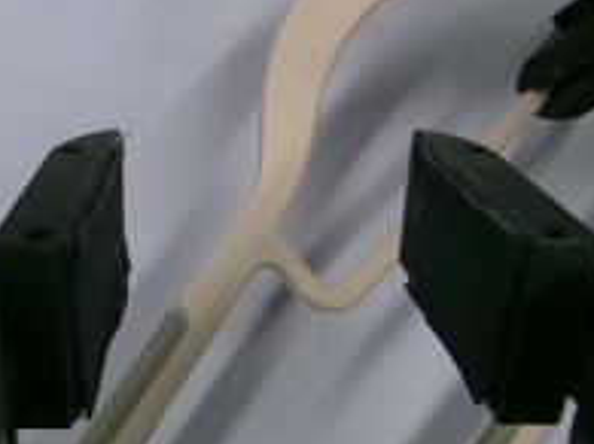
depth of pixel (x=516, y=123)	8.2 in
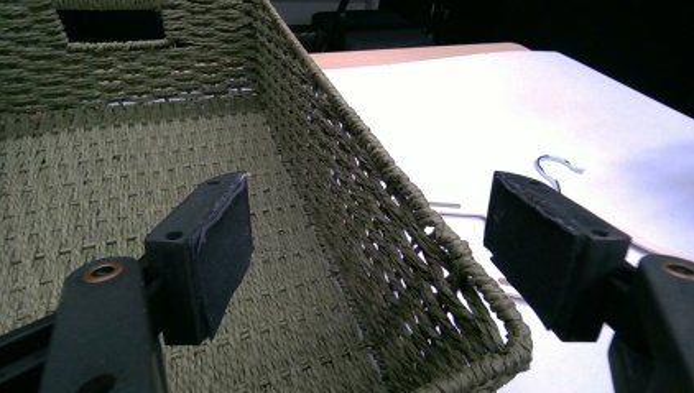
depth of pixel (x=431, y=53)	24.3 in
